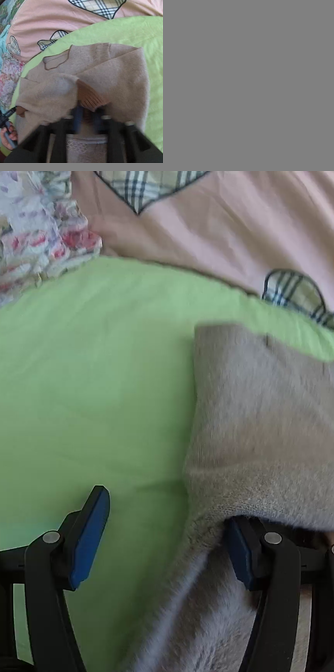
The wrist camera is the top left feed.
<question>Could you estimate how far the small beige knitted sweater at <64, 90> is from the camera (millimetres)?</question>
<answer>The camera is 155 millimeters from the small beige knitted sweater at <64, 90>.</answer>
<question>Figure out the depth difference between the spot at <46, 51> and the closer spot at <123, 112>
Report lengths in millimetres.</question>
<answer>Something like 240 millimeters.</answer>
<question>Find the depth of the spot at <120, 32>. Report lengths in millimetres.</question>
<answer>Depth: 170 millimeters.</answer>
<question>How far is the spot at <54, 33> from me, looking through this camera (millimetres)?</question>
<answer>The depth is 285 millimeters.</answer>
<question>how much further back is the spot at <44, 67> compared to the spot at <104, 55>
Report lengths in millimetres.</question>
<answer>Approximately 113 millimeters.</answer>
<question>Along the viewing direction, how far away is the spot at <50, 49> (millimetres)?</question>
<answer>It's about 311 millimeters away.</answer>
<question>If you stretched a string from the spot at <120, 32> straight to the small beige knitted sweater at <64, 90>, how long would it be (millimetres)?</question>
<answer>The distance is about 218 millimeters.</answer>
